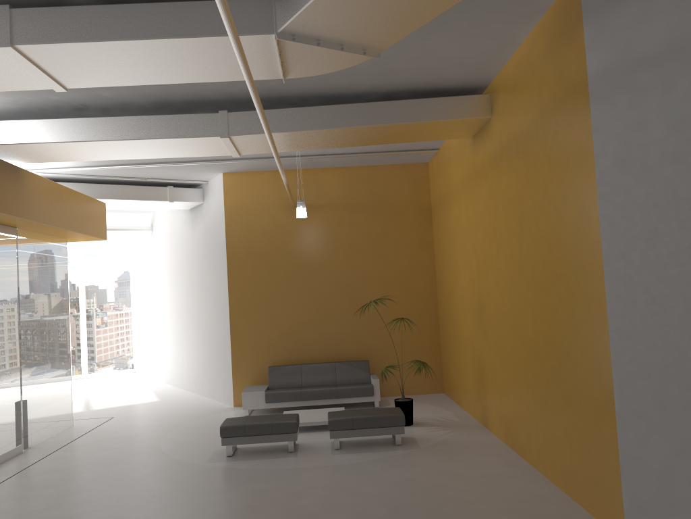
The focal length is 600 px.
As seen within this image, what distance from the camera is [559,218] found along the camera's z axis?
550cm

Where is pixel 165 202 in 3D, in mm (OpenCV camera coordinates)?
(-3697, -1172, 12301)

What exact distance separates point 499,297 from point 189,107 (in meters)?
4.60

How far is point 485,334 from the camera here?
8.28 m

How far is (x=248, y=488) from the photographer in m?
6.42

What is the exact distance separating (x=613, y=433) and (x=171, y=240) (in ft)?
39.4

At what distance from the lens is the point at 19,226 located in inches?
344

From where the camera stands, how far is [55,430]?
32.1 feet

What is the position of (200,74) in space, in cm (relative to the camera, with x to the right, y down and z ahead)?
(-134, -170, 550)

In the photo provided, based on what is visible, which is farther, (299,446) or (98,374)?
(98,374)

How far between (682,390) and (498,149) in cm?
381

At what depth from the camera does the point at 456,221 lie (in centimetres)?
966

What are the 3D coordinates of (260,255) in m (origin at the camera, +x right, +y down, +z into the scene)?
(-1.65, -0.08, 11.57)

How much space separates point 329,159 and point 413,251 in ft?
7.99

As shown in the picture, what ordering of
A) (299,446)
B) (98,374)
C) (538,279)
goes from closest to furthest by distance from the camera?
(538,279) < (299,446) < (98,374)

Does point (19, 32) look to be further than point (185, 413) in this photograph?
No

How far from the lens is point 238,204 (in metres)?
11.6

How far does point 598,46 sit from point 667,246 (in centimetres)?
166

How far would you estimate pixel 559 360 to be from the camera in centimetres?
569

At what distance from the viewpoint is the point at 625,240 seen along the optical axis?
451 cm

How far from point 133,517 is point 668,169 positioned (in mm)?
5551

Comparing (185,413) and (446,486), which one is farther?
(185,413)

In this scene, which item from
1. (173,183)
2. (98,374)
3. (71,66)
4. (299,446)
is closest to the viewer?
(71,66)
